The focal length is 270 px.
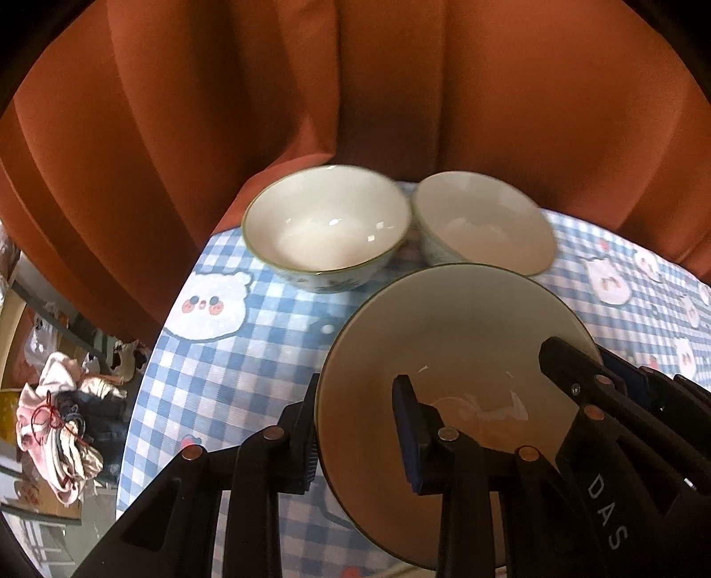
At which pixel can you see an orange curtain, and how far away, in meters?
(356, 111), 0.226 meters

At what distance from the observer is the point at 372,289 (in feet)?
0.778

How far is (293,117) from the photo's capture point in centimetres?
28.8

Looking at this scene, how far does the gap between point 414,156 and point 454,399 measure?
0.272 m

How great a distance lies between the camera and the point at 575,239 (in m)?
0.282

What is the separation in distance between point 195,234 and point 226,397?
0.889 feet

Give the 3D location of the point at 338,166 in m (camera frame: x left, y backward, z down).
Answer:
(0.017, -0.219, -0.128)

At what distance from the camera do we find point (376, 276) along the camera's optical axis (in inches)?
9.58

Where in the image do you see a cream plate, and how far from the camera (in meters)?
(453, 338), 0.129 meters

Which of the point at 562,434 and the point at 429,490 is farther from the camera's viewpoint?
the point at 562,434

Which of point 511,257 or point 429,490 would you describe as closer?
point 429,490

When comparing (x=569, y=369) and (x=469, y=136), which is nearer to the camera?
(x=569, y=369)

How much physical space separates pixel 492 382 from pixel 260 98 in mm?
402

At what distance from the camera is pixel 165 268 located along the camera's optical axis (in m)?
0.405

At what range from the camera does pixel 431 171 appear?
0.300 m

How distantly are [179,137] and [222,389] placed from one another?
11.27 inches

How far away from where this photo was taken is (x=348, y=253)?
9.49 inches

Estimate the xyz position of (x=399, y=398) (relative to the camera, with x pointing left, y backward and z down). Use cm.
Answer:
(-1.6, -10.1, 3.4)

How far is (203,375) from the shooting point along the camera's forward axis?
0.647 ft
